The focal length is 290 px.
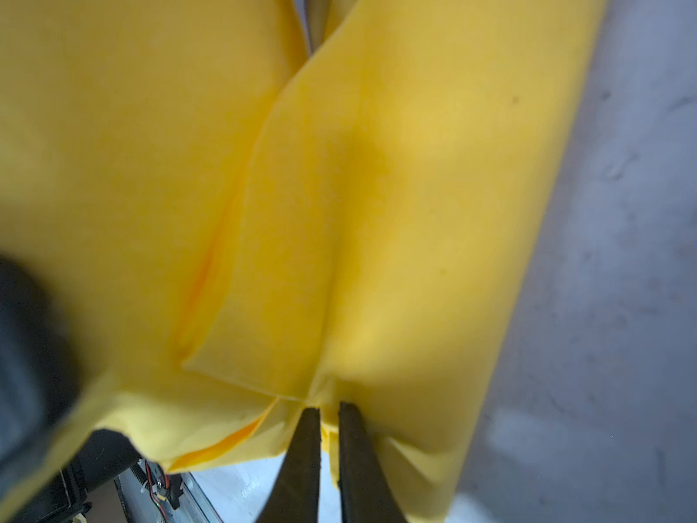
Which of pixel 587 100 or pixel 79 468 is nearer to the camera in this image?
pixel 587 100

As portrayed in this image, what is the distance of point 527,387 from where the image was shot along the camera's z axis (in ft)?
0.24

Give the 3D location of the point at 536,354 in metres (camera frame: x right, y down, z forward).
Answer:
(0.042, 0.020, 0.070)

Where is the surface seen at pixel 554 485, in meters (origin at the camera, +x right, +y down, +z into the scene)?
(0.048, 0.049, 0.074)

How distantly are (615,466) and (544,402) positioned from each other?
0.01 metres

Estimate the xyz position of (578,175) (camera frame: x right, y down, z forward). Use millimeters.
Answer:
(42, -15, 57)

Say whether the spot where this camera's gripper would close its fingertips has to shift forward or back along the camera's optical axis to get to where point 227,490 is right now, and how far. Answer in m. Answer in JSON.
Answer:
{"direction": "forward", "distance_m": 0.115}

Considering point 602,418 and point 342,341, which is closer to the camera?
point 602,418

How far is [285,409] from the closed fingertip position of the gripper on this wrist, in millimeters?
14

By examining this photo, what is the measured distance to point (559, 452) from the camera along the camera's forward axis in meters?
0.07

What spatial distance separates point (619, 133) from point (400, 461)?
89mm

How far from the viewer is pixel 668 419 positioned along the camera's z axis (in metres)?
0.06

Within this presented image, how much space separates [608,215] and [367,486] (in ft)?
0.22

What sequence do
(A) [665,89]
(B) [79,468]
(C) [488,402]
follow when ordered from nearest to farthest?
(A) [665,89] < (C) [488,402] < (B) [79,468]

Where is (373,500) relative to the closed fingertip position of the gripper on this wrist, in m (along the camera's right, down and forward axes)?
(0.013, -0.003, -0.034)

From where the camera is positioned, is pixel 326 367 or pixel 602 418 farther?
pixel 326 367

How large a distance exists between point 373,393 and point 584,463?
48mm

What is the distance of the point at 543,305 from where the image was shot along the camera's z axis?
67 millimetres

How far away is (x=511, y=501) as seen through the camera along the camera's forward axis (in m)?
0.08

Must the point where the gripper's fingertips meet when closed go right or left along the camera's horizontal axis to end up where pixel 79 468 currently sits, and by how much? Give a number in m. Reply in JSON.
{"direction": "left", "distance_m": 0.262}

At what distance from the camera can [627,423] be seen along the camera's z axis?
0.207 feet

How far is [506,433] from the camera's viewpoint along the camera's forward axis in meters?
0.08

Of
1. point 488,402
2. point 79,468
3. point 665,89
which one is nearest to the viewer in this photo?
point 665,89

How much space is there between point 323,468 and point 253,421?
0.05m

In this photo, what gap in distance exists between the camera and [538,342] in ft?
0.23

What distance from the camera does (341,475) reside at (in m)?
0.07

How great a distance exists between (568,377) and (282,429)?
0.08 metres
